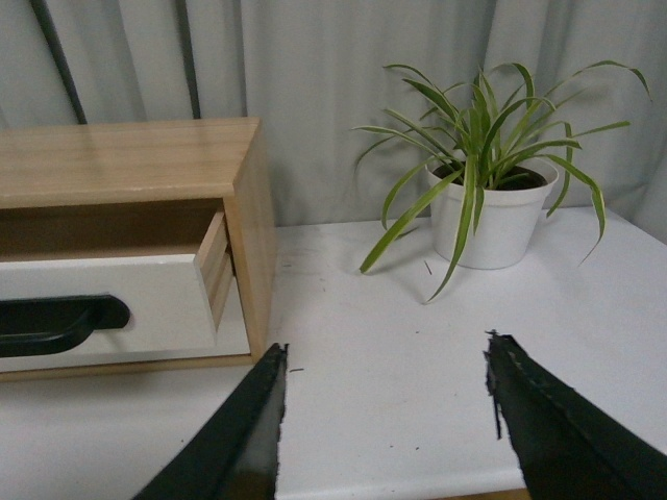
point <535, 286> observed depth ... 566 millimeters
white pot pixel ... <490, 203>
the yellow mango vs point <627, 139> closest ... No yellow mango in view
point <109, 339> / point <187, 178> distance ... 147 millimeters
